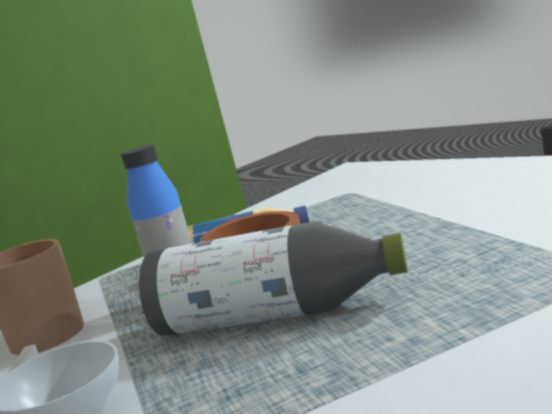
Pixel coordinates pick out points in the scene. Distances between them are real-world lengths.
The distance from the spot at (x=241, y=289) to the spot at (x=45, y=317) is 19.4 centimetres.
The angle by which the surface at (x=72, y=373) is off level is 59 degrees.
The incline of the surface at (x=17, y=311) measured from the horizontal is 88 degrees.
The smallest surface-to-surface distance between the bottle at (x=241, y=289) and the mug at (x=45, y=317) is 9.7 centimetres.
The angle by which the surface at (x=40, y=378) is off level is 64 degrees.
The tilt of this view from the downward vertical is 76 degrees.
